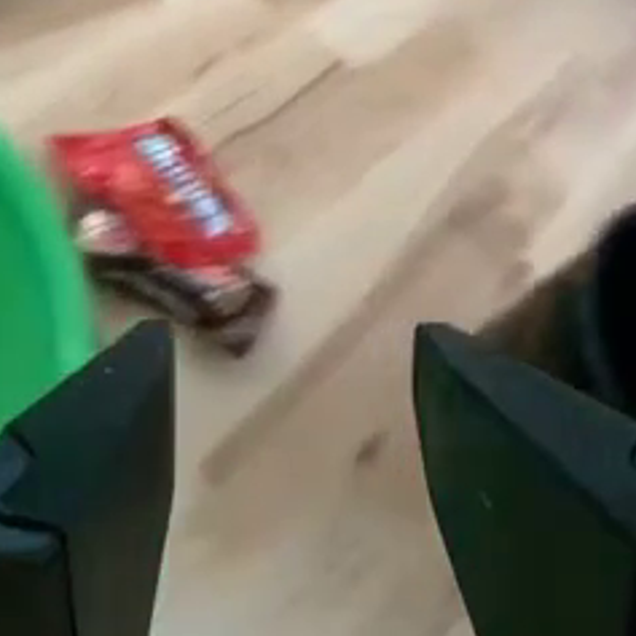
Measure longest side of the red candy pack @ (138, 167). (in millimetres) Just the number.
88
